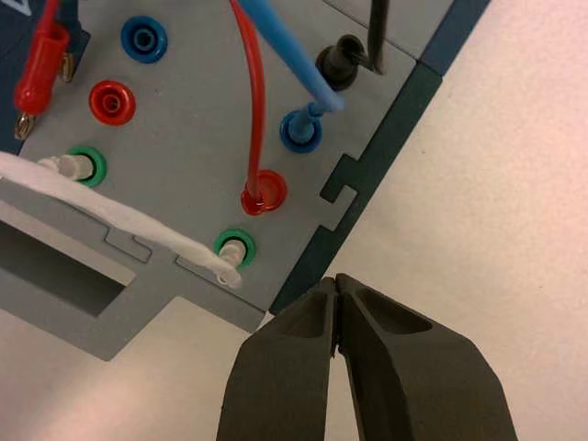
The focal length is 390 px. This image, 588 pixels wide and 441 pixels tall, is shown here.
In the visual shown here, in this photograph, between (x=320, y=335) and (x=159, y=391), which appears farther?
(x=159, y=391)

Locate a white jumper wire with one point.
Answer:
(109, 206)

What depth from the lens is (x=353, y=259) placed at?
0.733ft

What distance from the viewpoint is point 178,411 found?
9.59 inches

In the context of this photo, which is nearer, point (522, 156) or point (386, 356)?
point (386, 356)

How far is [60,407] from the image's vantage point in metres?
0.247

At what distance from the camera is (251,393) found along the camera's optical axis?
70 mm

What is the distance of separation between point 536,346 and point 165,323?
0.223 m

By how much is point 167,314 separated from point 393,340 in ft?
0.591

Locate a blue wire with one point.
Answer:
(288,51)

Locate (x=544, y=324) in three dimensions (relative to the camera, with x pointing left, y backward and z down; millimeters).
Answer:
(-150, -225, 62)

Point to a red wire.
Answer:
(256, 100)

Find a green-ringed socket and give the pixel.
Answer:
(235, 247)

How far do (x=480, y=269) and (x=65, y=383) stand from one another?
0.259 metres

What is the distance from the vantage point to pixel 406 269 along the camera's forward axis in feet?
0.732

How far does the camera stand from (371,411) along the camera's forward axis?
0.326ft

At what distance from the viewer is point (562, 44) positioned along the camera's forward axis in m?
0.200

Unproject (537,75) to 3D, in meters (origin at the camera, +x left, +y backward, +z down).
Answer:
(-0.130, -0.203, -0.078)

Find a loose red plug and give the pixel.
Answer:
(41, 74)

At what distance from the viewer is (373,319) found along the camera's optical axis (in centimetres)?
9.5

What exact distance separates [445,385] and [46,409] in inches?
10.60
